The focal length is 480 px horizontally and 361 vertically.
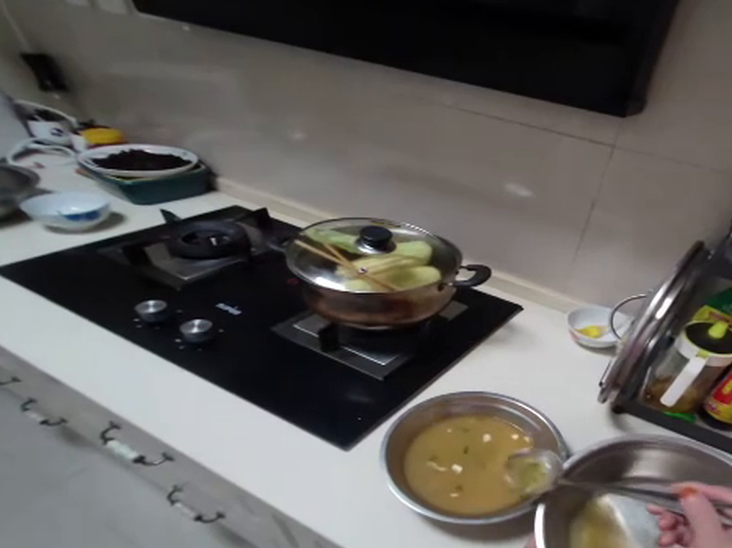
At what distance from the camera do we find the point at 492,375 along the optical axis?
710 millimetres

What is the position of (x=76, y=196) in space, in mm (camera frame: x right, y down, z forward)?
(-531, -191, 1239)

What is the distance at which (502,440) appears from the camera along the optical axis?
567 millimetres

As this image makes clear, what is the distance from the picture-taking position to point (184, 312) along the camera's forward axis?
91.4 centimetres

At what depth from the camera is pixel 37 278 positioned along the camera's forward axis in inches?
42.03

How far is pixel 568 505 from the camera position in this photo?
46.4cm

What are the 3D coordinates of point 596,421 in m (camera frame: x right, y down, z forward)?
(0.325, 0.281, 0.608)

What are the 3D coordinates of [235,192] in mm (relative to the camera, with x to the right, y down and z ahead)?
(-277, -252, 1379)

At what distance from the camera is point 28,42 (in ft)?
4.747

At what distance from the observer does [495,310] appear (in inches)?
33.65

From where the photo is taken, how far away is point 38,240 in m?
1.131

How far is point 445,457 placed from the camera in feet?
1.831
